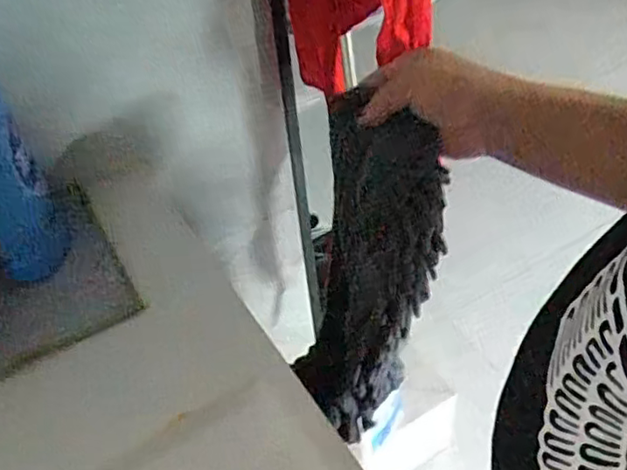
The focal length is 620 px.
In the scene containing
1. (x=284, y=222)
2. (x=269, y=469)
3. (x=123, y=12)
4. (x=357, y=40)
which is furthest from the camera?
(x=284, y=222)

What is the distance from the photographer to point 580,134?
40.3cm

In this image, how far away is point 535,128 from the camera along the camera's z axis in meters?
0.402

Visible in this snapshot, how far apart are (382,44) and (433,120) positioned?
0.184 meters

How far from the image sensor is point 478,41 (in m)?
0.622

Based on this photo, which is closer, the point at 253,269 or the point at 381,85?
the point at 381,85

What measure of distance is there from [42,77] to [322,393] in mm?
431

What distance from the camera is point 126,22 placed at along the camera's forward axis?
488mm

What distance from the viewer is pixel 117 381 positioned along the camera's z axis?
416 mm

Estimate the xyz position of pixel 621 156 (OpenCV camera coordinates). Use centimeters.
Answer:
(20.4, -5.2, 41.1)

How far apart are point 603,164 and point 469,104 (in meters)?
0.101

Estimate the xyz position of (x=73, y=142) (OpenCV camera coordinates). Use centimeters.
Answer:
(-20.5, -7.9, 52.9)

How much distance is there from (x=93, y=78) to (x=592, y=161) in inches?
17.78

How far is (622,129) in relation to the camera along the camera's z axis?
1.319 feet

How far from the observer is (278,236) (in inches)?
29.15

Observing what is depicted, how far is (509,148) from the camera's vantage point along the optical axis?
41.3 cm

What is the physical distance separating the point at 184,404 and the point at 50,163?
0.800ft

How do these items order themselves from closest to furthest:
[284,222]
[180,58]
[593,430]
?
[593,430] → [180,58] → [284,222]

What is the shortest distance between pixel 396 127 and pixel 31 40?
0.361 meters

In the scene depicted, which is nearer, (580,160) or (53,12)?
(580,160)

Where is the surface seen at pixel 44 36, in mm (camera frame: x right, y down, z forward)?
(-244, -180, 561)

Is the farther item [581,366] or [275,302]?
[275,302]

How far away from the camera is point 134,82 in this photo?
0.593 metres
